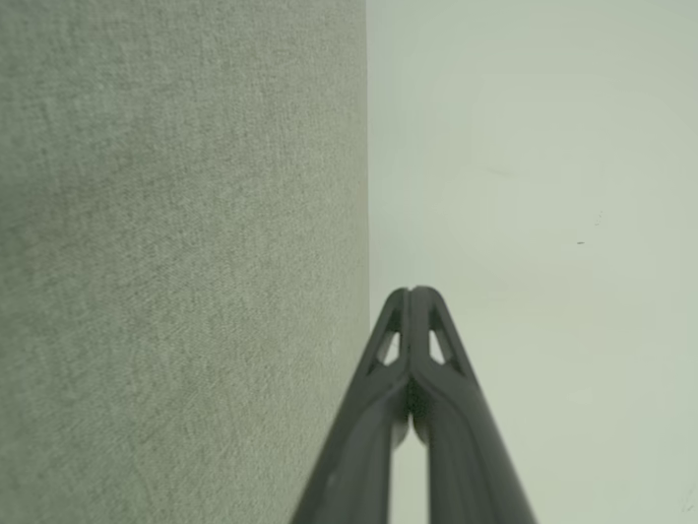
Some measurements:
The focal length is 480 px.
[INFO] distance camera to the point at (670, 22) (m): 0.35
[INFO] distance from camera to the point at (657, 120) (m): 0.36
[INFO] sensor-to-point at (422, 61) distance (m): 0.43
